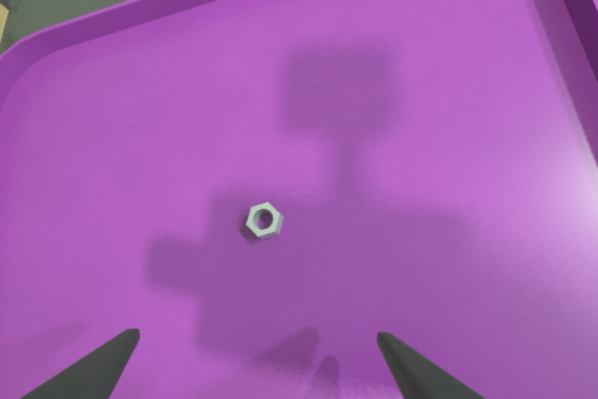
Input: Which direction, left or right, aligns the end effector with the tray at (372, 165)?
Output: The lateral correction needed for the tray is to the right.
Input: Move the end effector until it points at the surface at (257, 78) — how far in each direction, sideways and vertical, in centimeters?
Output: To center the surface at (257, 78) on the tool axis, the gripper moves 0 centimeters left and 9 centimeters up.
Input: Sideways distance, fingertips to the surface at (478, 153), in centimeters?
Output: I need to move sideways to line up with the surface at (478, 153), and the move is 8 centimeters right.
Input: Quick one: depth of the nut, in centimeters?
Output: The nut is at a depth of 17 centimeters.
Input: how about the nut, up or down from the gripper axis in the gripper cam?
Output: In the wrist camera image, pointing straight at the nut requires the gripper to move up.
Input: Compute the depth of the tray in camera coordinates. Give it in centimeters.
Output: The tray is at a depth of 17 centimeters.
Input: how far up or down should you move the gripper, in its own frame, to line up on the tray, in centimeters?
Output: For the arm to point straight at the tray, its up/down shift in the gripper's own frame is 5 centimeters up.
